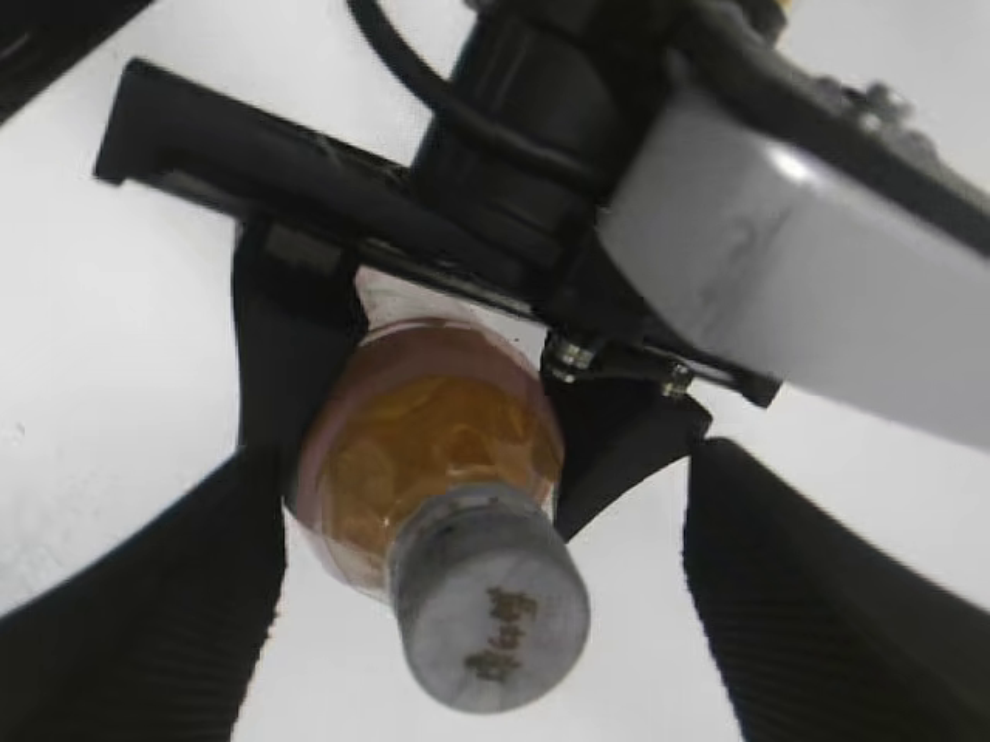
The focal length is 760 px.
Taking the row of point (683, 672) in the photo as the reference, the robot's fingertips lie above it.
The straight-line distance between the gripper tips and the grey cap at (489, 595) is 0.016 m.
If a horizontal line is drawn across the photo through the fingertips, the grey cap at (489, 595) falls below it.
